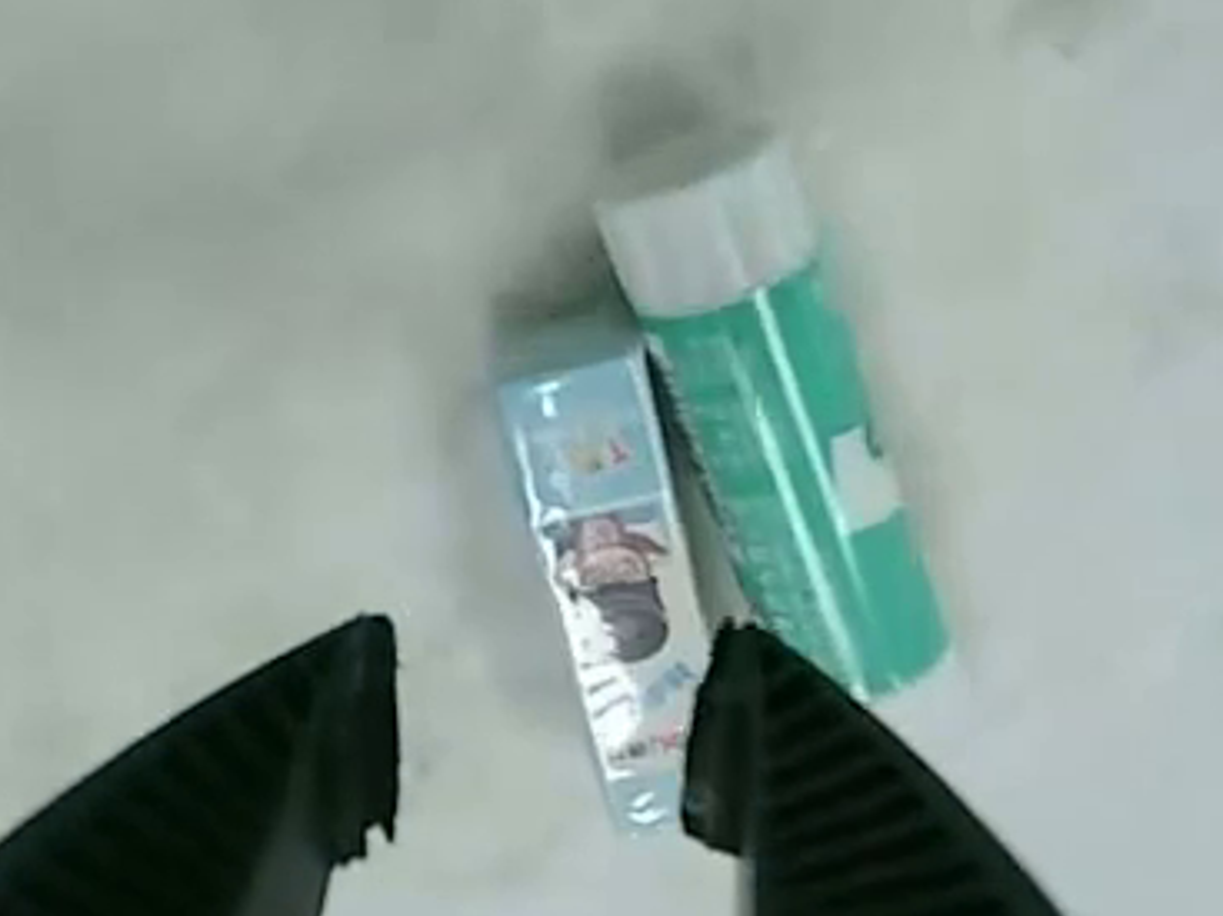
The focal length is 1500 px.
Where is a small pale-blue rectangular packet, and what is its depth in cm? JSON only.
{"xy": [604, 584], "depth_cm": 16.2}
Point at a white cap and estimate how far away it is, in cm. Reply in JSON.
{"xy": [711, 228], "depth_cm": 14.8}
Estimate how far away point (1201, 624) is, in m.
0.18
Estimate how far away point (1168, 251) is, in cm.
16.6
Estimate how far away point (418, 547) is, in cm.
17.6
